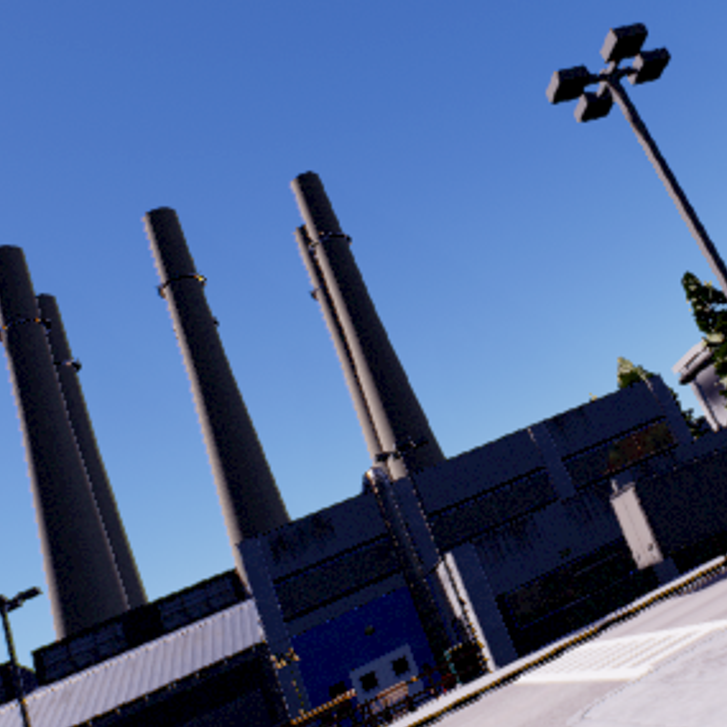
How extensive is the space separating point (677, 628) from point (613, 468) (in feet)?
81.8

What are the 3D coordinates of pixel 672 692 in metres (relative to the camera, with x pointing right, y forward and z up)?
(4.72, 12.15, -4.94)

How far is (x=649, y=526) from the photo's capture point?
28273 mm

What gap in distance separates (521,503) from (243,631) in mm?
15389

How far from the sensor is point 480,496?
44308 millimetres

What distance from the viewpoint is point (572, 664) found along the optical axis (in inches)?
986

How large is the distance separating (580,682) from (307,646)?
23269 millimetres

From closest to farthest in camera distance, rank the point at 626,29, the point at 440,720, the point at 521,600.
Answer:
1. the point at 626,29
2. the point at 440,720
3. the point at 521,600

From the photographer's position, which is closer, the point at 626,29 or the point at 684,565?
the point at 626,29

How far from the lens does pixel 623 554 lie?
3553 cm

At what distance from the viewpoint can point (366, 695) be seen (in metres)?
41.2

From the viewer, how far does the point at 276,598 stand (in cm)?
4239

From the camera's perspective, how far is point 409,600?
140ft

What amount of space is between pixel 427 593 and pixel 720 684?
3124 centimetres

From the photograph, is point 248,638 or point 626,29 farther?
point 248,638

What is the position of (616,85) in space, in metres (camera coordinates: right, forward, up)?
(4.65, 13.95, 5.11)

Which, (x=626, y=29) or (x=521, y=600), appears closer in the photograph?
(x=626, y=29)

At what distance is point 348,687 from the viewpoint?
41.2m

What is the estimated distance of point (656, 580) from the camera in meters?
35.1

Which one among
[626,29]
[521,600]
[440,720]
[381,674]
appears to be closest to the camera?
[626,29]

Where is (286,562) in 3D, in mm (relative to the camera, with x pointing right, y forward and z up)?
(-3119, 43109, -9516)

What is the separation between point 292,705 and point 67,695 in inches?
483

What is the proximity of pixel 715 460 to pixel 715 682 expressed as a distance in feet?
64.4
